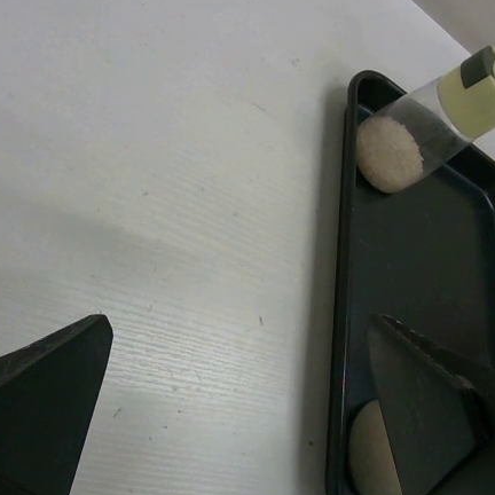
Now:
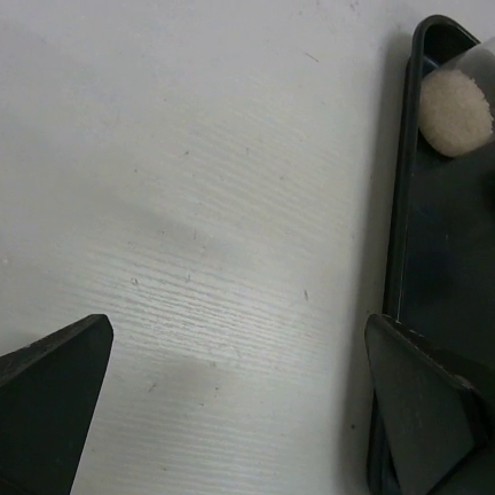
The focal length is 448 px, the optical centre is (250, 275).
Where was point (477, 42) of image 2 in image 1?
[404, 93]
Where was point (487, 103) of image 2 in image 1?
[417, 145]
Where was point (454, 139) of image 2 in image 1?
[389, 177]
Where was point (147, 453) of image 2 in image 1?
[113, 476]
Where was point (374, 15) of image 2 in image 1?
[313, 69]
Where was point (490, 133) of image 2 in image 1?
[421, 171]
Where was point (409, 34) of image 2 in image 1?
[345, 87]
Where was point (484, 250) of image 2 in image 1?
[423, 276]
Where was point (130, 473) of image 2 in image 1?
out of view
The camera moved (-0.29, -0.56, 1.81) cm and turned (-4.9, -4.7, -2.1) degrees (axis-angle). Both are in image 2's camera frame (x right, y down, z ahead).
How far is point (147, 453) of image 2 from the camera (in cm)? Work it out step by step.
In image 1: (113, 476)
Lens distortion: small
Without the rotation = (113, 476) rotated by (4.9, 4.7, 2.1) degrees = (150, 424)
Parallax in y = 424 - 453 = -29 px
Pixels from centre = 424 - 275 = 149 px
Depth = (focal length * move down - pixels from centre * move ahead) / parallax = (448 * (-0.56) - 149 * 1.81) / (-29) = (-250.88 - 269.69) / (-29) = -520.57 / (-29) = 18.0 cm
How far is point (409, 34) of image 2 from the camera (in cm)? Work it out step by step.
In image 1: (345, 87)
Lens distortion: small
Without the rotation = (345, 87) rotated by (4.9, 4.7, 2.1) degrees = (397, 40)
Parallax in x = 397 - 409 = -12 px
Pixels from centre = 397 - 250 = 147 px
Depth = (focal length * move right - pixels from centre * move ahead) / parallax = (448 * (-0.29) - 147 * 1.81) / (-12) = (-129.92 - 266.07) / (-12) = -395.99 / (-12) = 33.0 cm
